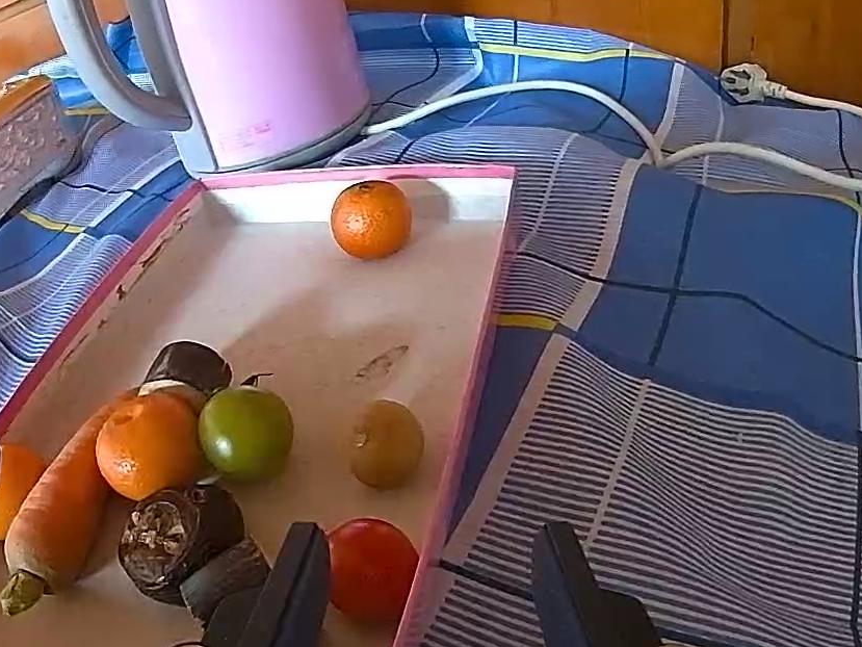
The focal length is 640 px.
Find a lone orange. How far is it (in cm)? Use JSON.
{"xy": [371, 220], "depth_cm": 28.8}
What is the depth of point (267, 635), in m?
0.08
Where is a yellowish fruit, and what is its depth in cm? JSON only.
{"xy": [388, 443], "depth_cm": 19.9}
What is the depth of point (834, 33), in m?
0.35
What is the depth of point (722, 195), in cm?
30.1
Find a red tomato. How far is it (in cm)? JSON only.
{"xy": [371, 566], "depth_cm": 16.7}
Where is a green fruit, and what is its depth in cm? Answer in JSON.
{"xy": [245, 434], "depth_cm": 20.3}
